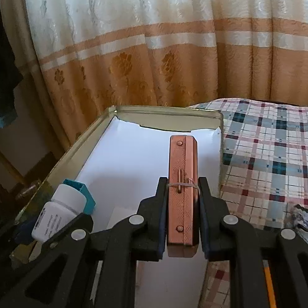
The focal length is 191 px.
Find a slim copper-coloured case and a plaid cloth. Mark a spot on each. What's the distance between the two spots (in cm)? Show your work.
Slim copper-coloured case: pixel (182, 192), depth ≈ 9.9 cm
Plaid cloth: pixel (287, 143), depth ≈ 27.8 cm
Gap across the image ≈ 17.5 cm
Depth gap = 27.8 − 9.9 = 17.9 cm
Distance = √(gap across the image² + depth gap²) = √(17.5² + 17.9²) = 25.0 cm
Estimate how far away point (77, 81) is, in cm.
73.3
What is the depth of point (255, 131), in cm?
31.3
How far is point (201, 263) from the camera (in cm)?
14.8
